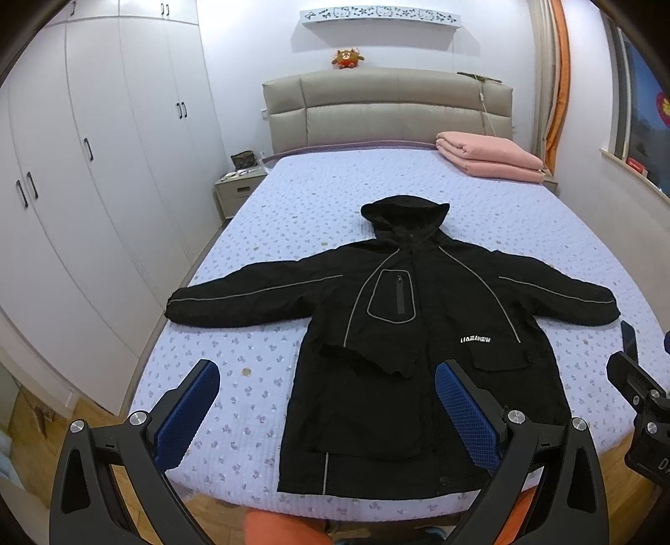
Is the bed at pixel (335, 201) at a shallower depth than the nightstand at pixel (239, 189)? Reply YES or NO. YES
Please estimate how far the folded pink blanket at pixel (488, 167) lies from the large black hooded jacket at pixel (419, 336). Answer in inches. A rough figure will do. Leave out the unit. 48
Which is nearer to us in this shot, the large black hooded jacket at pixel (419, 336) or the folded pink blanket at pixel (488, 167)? large black hooded jacket
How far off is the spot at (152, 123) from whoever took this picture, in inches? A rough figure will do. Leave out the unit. 41
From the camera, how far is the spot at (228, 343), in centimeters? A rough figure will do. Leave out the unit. 56
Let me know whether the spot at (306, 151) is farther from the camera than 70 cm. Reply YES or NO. YES
